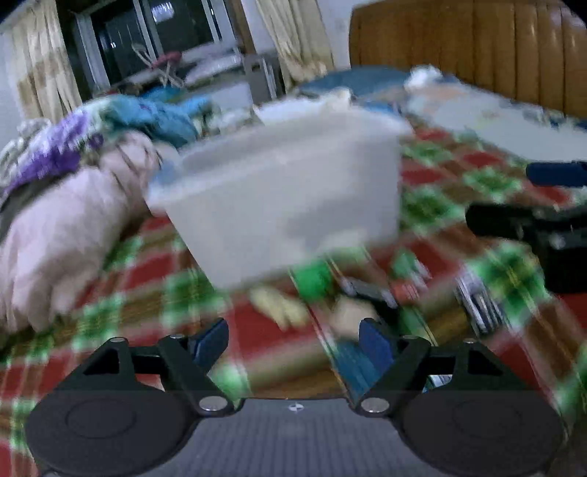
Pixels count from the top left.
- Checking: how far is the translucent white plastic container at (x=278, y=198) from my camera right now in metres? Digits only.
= 0.252
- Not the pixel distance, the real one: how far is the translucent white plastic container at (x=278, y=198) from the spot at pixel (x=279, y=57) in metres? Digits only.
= 1.968
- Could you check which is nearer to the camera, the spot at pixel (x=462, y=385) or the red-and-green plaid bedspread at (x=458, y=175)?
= spot at pixel (x=462, y=385)
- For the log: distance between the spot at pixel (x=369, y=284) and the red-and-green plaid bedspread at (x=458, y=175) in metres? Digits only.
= 0.298
